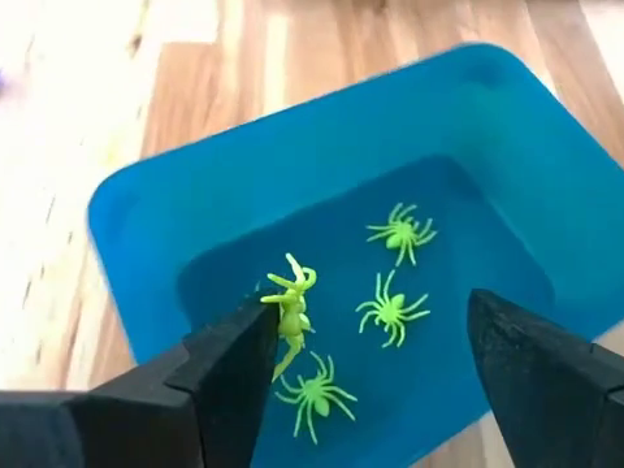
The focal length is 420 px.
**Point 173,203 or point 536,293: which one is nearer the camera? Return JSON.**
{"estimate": "point 173,203"}

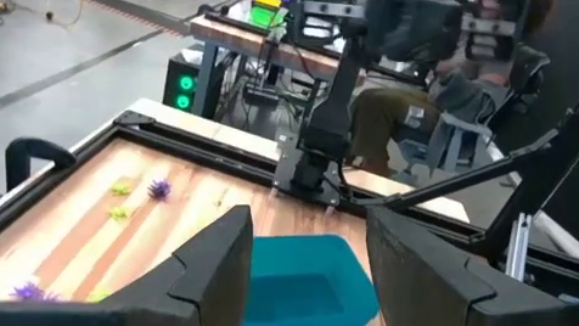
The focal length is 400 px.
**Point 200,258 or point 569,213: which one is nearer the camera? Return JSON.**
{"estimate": "point 200,258"}

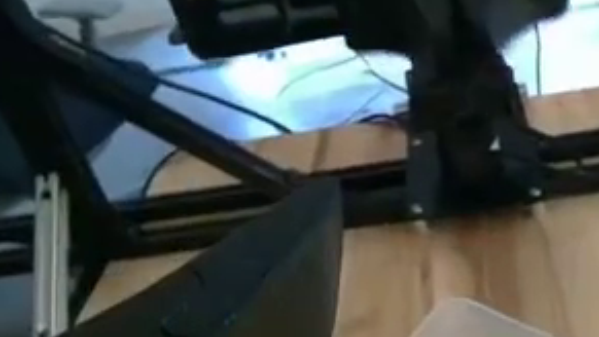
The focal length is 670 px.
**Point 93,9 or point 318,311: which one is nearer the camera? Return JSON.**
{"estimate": "point 318,311"}

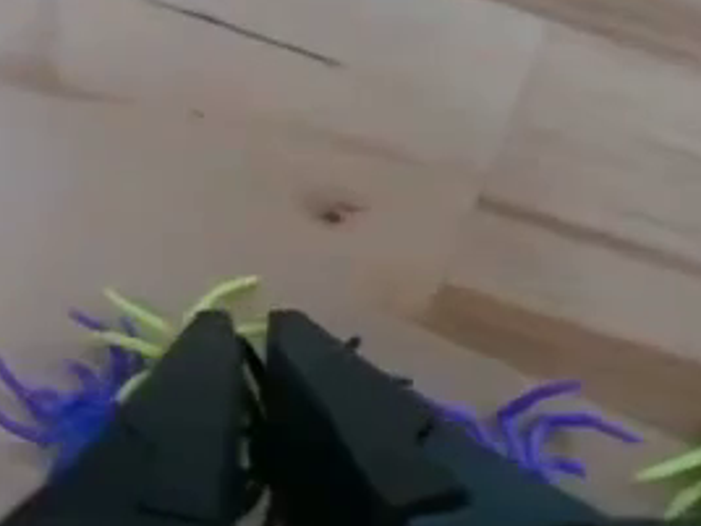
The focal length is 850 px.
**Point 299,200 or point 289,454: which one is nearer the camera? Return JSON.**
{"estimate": "point 289,454"}

